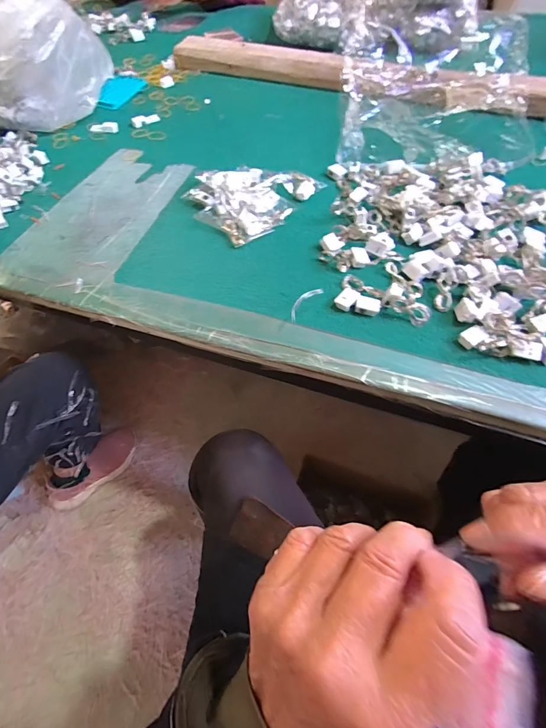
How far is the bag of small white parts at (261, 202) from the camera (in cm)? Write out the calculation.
Endpoints: (183, 195), (313, 195)
Physical size ~ 21.1 cm
Apparent size = 313 - 183 = 130 px
Focal length ~ 350 px
Distance from the camera = focal length * physical size / apparent size = 350 * 21.1 / 130 = 56.8 cm
